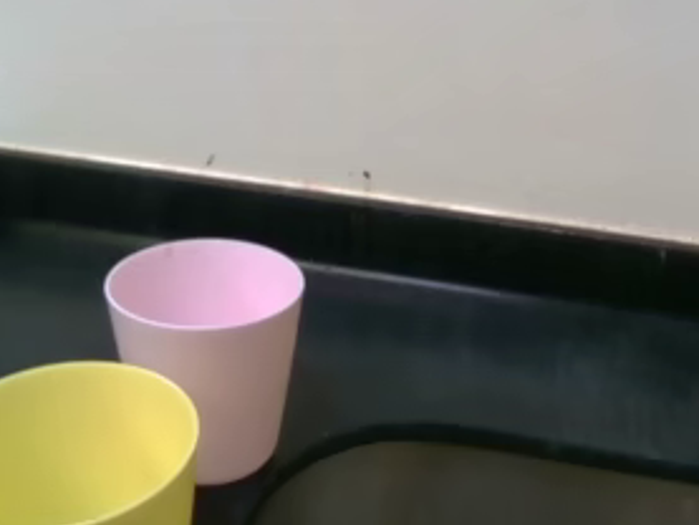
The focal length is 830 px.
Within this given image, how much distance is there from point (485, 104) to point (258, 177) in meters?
0.149

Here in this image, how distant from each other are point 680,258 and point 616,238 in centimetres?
3.8

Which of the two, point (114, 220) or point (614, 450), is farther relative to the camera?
point (114, 220)

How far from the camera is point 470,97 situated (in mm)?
485

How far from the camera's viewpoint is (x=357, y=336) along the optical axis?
45.7cm

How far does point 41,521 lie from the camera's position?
0.278 metres

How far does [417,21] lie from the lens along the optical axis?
1.556 feet

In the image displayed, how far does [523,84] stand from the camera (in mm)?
477

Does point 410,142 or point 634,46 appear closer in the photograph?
point 634,46

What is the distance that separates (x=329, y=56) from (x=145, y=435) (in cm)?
28.5

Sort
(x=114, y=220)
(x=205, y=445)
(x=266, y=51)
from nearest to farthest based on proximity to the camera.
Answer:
(x=205, y=445) < (x=266, y=51) < (x=114, y=220)

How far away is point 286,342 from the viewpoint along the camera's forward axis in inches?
13.13

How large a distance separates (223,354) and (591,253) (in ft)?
0.861

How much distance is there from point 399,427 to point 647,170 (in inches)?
8.78

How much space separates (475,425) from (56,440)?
19.4 cm

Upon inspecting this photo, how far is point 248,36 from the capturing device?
495 millimetres

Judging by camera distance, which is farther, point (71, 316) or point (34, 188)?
point (34, 188)

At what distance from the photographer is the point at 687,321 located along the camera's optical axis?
49.0cm

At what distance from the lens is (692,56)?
1.492 ft

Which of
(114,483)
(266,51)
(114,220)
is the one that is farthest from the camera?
(114,220)

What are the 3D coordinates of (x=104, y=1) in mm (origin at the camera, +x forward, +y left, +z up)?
(504, 147, 157)

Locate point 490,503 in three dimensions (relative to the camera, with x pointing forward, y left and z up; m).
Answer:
(0.368, -0.064, -0.108)

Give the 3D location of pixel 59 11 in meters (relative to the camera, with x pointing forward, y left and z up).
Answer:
(0.512, 0.177, 0.153)
